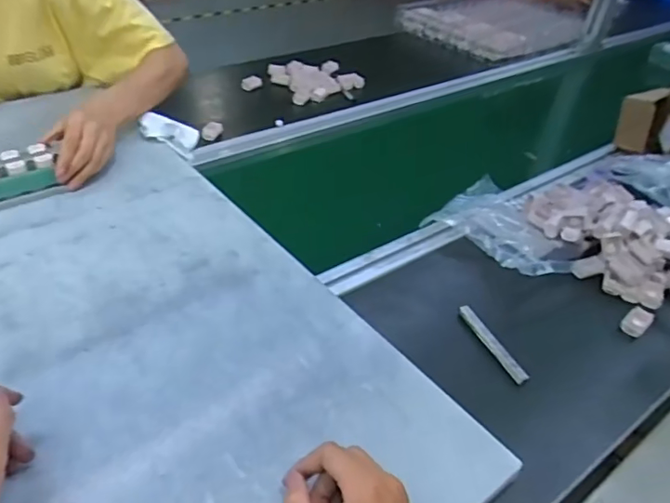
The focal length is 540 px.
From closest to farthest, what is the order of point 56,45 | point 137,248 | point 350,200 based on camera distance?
point 137,248
point 56,45
point 350,200

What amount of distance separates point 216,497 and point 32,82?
0.819 m

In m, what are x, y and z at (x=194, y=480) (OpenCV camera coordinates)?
(-0.112, 0.182, 0.414)

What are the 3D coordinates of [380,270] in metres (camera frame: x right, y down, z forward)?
(0.056, 0.023, 0.667)

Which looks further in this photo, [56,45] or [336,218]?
[336,218]

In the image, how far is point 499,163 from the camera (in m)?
1.506

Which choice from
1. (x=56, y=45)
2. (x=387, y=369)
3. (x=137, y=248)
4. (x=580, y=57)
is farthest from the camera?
(x=580, y=57)

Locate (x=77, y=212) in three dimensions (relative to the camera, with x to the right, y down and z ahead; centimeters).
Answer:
(-32.4, -4.9, 66.1)

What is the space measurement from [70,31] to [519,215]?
2.529ft

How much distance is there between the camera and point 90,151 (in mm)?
690

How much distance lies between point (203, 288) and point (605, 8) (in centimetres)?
130.4

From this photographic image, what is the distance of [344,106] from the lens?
105.9 centimetres

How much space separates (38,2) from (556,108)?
132.3 cm

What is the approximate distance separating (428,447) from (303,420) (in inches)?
4.36

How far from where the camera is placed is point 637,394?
0.571m

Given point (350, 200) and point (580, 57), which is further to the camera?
point (580, 57)

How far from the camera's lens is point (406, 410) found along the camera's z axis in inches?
19.14

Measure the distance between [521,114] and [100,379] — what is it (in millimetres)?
1340

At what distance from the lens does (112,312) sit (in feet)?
1.772

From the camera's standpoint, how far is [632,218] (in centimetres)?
70.5

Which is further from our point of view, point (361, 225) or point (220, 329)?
point (361, 225)

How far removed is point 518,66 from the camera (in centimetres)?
135.5

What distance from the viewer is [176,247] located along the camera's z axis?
62.0cm
